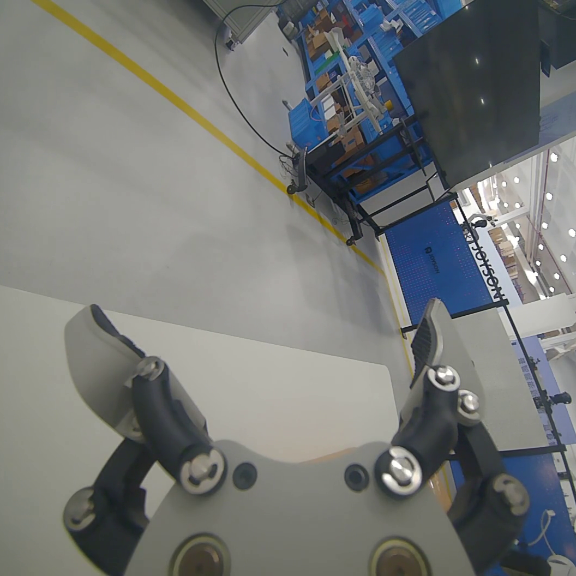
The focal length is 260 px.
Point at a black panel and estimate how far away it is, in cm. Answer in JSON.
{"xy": [471, 81], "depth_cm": 163.1}
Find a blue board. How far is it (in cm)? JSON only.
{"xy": [438, 263], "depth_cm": 318.7}
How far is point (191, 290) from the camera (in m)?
1.08
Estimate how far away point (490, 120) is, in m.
1.90
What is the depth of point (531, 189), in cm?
438.7
